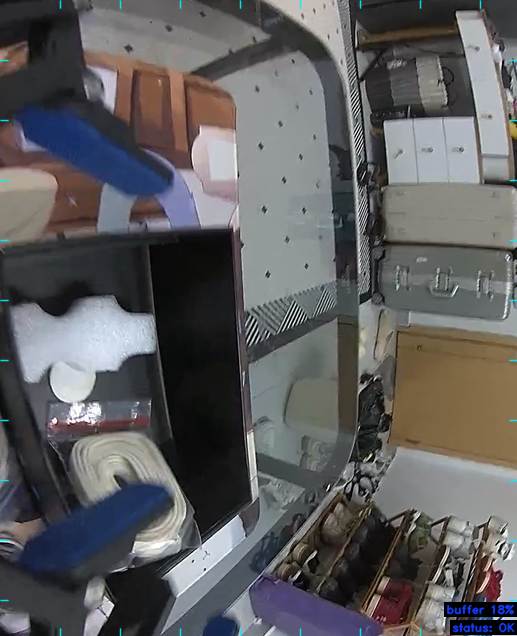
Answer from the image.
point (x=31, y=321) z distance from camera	0.152 meters
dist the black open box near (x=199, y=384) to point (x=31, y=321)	0.108 meters
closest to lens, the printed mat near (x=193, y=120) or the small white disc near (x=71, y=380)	the small white disc
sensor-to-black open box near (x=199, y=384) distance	0.219 meters
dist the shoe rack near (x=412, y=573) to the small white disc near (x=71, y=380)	1.751 meters
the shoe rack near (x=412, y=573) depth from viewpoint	1.249 meters
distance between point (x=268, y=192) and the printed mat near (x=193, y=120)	0.150 meters
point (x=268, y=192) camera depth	0.379 meters
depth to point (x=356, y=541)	1.421 meters
